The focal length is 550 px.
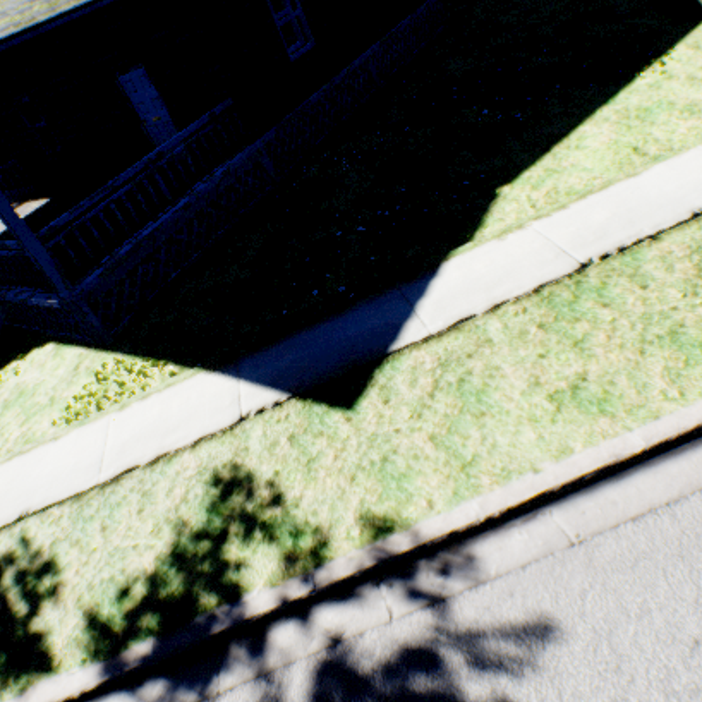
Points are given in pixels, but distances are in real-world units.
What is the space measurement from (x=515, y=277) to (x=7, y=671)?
6037 mm

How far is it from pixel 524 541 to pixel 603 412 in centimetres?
121

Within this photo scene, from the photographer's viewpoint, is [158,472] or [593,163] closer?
[158,472]

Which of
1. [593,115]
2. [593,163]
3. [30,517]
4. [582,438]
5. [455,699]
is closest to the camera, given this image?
[455,699]

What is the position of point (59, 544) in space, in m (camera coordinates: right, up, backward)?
(-2.97, -1.92, -5.59)

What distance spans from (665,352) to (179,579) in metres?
4.47

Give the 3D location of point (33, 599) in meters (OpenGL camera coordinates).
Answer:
(-2.97, -2.27, -5.18)

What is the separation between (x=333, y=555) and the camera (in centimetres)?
452

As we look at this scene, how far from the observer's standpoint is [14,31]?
6259mm

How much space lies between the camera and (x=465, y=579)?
165 inches

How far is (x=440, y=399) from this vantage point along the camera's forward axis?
531 centimetres

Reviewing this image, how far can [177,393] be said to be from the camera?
6.81 metres

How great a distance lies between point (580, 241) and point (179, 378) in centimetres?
510

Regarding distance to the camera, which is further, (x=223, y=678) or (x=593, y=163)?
(x=593, y=163)

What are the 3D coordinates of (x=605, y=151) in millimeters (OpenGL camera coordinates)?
(3509, 2823, -7743)

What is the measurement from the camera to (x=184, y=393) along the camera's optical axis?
676 centimetres

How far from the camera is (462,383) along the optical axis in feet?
17.6

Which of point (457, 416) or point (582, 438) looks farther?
point (457, 416)

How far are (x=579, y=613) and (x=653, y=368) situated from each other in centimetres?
206

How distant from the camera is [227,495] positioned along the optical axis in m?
5.32

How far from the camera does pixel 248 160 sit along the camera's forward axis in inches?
422

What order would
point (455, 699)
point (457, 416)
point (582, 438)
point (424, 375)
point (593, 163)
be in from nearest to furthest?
1. point (455, 699)
2. point (582, 438)
3. point (457, 416)
4. point (424, 375)
5. point (593, 163)

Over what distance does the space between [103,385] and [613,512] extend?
6471 mm
